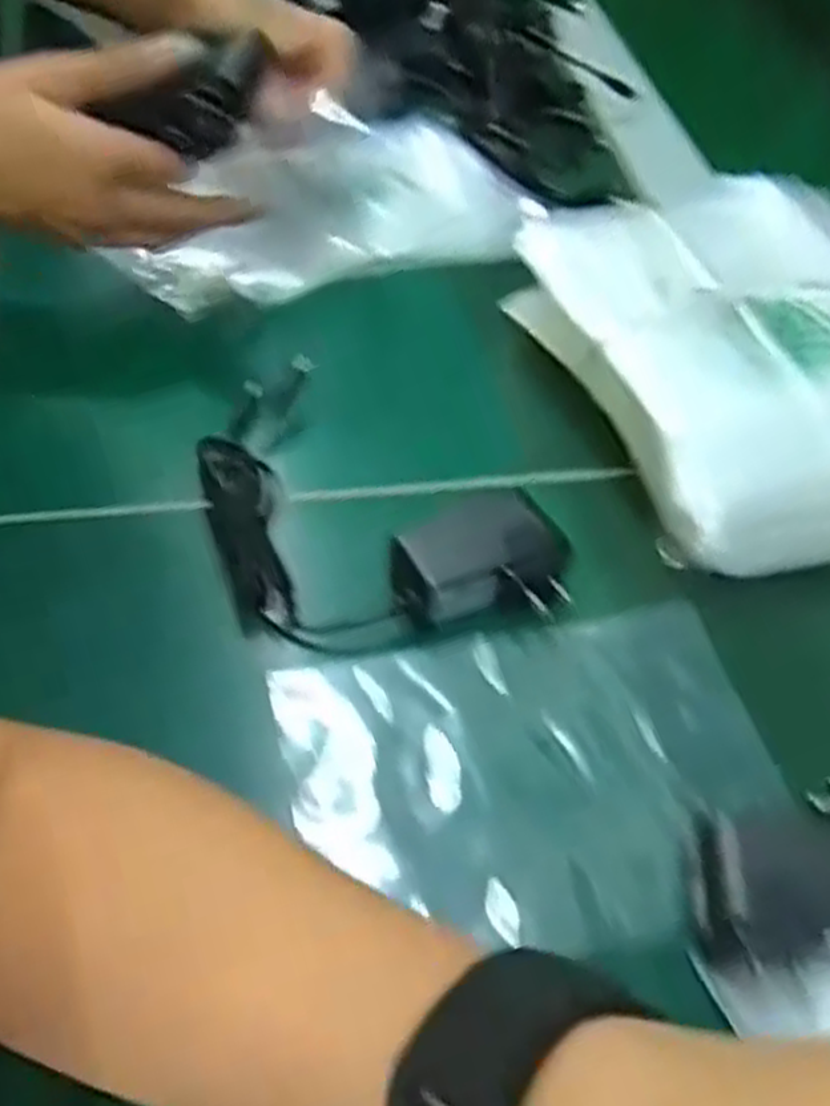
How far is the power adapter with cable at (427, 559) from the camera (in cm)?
45.7
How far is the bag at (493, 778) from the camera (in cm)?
38.5
